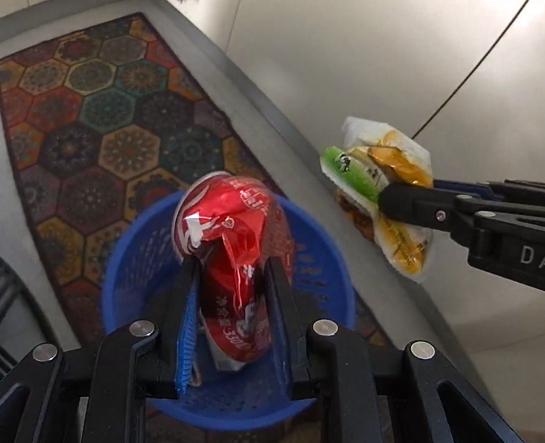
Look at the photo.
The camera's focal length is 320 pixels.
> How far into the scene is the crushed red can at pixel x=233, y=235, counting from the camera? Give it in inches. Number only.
4.6
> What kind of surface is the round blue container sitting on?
A mat with hexagon patterns
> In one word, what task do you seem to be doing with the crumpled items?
Cleanup
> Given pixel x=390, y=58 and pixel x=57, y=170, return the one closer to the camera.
pixel x=390, y=58
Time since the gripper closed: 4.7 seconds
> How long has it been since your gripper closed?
It has been 4.7 seconds since my gripper closed.
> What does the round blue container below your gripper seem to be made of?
Smooth plastic
